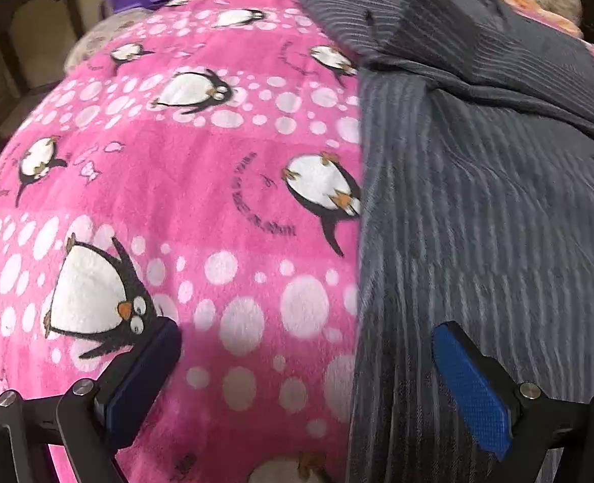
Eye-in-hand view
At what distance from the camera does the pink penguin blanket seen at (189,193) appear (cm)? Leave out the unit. 14.1
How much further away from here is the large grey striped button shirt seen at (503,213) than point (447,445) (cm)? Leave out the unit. 4.4
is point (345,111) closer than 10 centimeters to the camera no
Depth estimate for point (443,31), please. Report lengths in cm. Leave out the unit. 17.3
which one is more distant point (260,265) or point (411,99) point (411,99)
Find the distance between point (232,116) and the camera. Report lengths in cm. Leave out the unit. 17.1
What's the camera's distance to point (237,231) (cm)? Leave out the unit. 13.1
